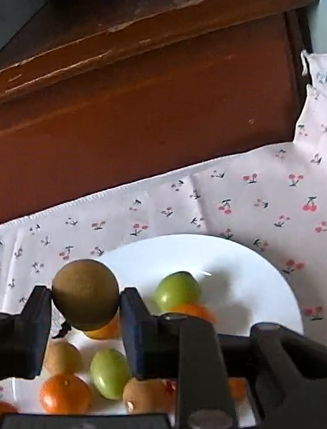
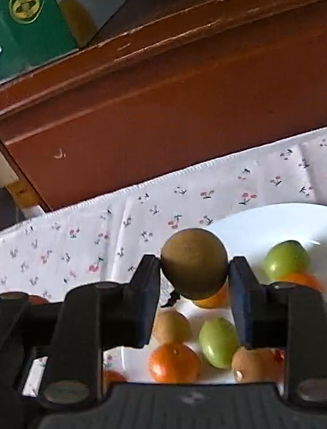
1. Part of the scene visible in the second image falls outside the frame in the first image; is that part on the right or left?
left
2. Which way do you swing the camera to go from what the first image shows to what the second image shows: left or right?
left
